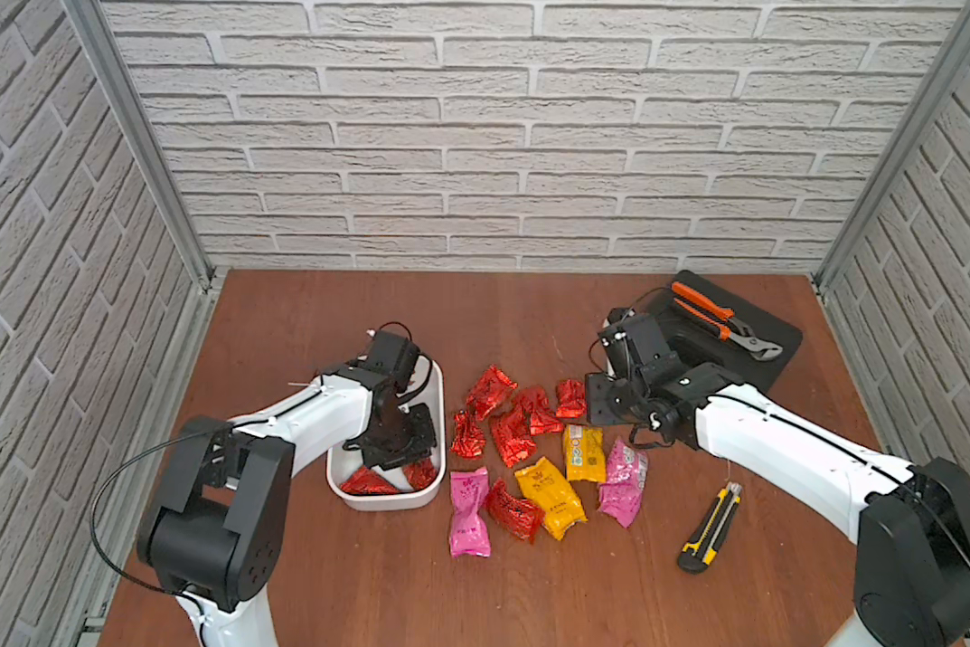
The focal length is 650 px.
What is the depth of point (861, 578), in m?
0.49
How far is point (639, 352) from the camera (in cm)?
69.6
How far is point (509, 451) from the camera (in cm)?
97.5
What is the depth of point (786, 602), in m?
0.86
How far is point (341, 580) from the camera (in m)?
0.88
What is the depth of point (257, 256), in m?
1.25
